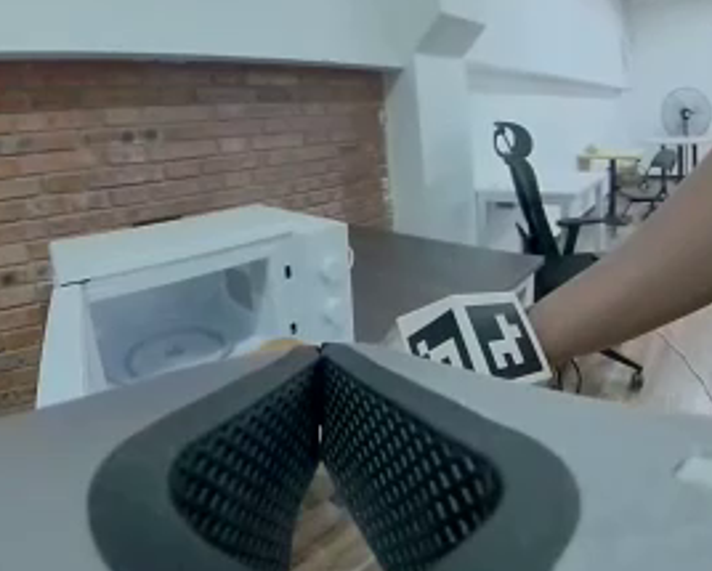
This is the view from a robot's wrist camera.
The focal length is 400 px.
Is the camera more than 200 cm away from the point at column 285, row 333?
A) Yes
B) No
B
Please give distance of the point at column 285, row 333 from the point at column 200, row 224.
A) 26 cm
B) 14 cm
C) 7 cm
A
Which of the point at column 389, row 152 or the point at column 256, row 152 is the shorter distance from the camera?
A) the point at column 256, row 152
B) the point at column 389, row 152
A
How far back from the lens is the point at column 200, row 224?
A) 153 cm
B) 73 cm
B
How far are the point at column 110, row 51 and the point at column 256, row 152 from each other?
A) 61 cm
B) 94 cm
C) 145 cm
A
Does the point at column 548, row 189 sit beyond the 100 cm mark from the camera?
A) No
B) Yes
B
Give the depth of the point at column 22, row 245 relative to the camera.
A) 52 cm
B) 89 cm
B
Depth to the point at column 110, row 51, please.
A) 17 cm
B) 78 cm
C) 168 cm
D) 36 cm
B
